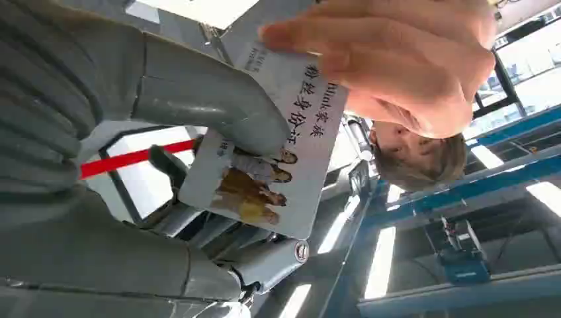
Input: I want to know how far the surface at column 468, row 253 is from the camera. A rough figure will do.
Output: That's 2.08m.
